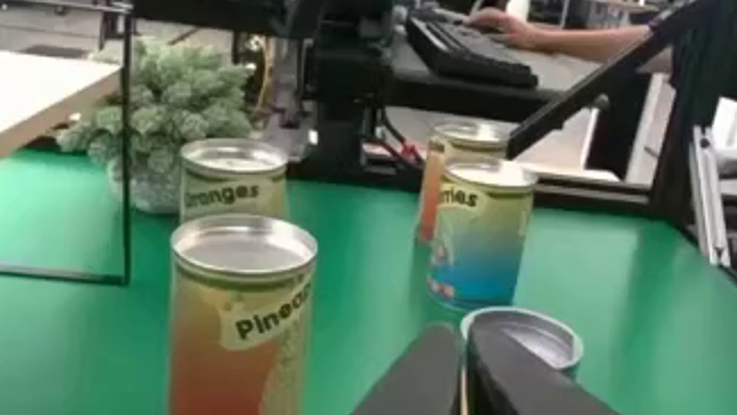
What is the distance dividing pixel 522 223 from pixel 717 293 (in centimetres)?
22.3

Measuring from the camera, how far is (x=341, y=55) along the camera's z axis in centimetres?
69.9

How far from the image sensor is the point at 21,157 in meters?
0.722

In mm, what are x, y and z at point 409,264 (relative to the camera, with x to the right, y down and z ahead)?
(33, 46, 590)

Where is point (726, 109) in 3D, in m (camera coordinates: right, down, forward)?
(0.412, -0.112, 0.829)

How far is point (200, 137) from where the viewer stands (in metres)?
0.577

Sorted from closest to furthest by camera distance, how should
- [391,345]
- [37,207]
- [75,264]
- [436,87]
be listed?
[391,345] → [75,264] → [37,207] → [436,87]

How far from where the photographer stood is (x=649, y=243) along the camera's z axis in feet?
2.329

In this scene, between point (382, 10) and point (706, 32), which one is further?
point (706, 32)

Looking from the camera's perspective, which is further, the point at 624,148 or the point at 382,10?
the point at 624,148

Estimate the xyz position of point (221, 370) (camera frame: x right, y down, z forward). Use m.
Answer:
(-0.067, 0.075, 0.336)

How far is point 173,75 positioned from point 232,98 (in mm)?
58

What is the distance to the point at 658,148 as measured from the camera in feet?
2.732

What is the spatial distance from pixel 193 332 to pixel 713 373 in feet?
1.152

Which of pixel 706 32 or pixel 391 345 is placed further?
pixel 706 32

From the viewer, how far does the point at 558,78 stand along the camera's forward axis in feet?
4.108

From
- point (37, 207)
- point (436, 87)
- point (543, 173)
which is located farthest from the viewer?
point (436, 87)

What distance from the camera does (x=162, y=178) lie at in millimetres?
589

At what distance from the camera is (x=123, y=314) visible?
0.468m

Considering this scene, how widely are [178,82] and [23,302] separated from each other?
20.4cm

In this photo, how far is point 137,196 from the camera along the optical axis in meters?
0.607

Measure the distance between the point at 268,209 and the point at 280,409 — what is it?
15.2cm

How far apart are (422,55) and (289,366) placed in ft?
3.143
